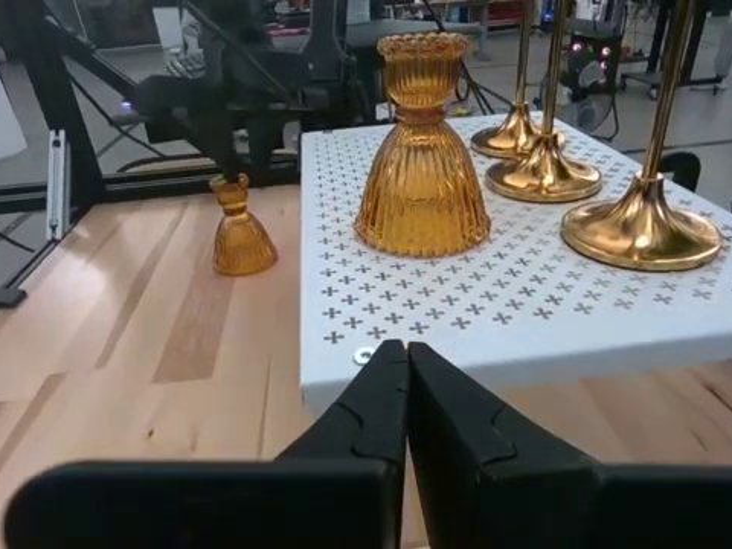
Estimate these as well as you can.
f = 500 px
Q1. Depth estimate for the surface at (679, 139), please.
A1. about 335.2 cm

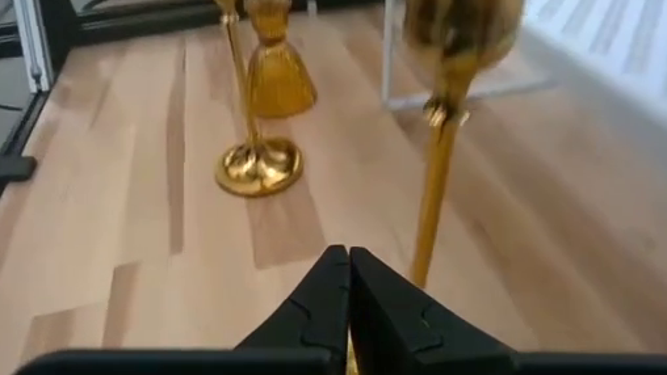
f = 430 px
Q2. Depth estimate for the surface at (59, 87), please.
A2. about 44.1 cm

